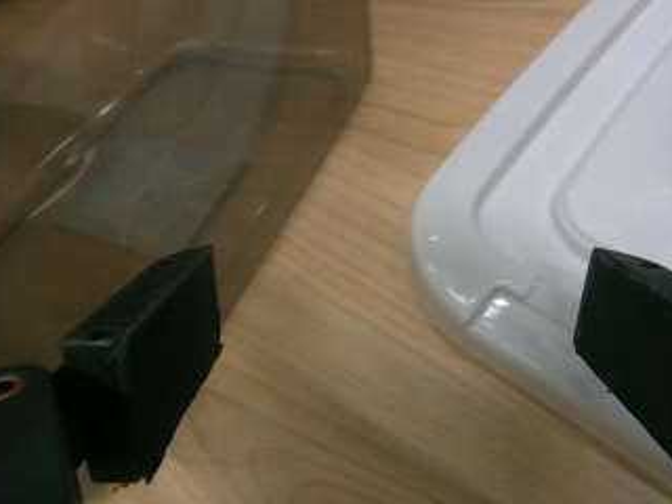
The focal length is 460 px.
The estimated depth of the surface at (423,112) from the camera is 7.0 inches.
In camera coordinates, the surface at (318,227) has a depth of 6.1 inches.
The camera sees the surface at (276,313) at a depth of 5.5 inches.
